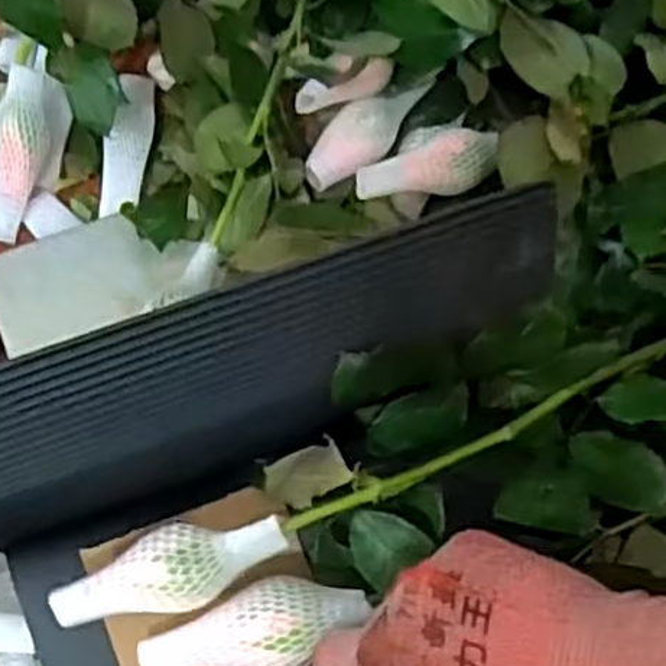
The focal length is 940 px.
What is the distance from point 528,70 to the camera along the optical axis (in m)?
0.52

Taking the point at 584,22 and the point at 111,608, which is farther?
the point at 584,22

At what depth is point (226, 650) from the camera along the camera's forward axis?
12.22 inches

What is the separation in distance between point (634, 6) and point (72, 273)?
32.8 centimetres

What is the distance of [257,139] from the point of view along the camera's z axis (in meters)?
0.48

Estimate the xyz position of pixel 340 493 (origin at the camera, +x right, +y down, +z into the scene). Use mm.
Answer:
(2, 54, 310)

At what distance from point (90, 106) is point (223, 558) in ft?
0.90

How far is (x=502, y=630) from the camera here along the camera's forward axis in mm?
262

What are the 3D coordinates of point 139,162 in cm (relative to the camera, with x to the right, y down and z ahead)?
(-10.7, -9.2, 51.6)

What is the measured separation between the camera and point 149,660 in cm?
31.8

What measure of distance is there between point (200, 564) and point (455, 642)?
88 millimetres

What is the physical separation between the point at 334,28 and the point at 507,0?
95 mm

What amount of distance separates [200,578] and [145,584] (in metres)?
0.02

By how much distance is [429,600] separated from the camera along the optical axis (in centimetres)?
27.2

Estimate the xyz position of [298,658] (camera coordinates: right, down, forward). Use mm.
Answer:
(-12, 110, 308)

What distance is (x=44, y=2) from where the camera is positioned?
1.436 feet

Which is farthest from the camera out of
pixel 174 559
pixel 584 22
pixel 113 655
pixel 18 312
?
pixel 584 22

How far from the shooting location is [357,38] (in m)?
0.50

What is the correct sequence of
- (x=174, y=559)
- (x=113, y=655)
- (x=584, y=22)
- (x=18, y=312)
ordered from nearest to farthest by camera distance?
1. (x=174, y=559)
2. (x=113, y=655)
3. (x=18, y=312)
4. (x=584, y=22)

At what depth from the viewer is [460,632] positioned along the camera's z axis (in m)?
0.26

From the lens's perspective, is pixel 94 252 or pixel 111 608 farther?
pixel 94 252

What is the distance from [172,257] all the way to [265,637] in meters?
0.24

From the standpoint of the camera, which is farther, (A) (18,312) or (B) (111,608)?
(A) (18,312)
